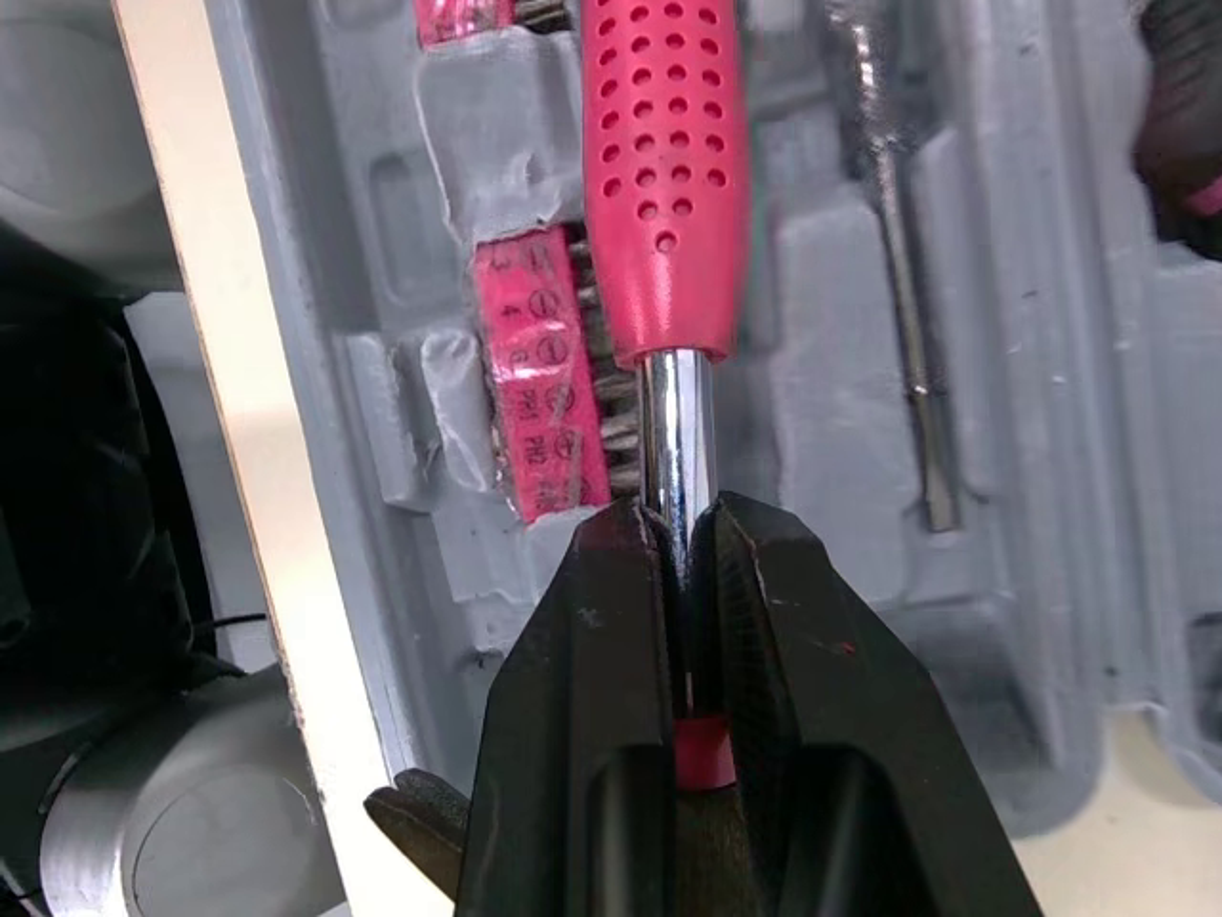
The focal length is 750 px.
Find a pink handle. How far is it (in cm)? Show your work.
Location: (663, 128)
Endpoints: (587, 183), (747, 180)
Size in the image = √((747 - 587)² + (183 - 180)²) = 160 px
Actual size ≈ 2.2 cm
Depth = focal length × actual size / size in the image = 750 × 2.2 / 160 = 10.3 cm
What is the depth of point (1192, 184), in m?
0.103
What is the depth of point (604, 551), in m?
0.078
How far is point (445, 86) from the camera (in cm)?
11.8
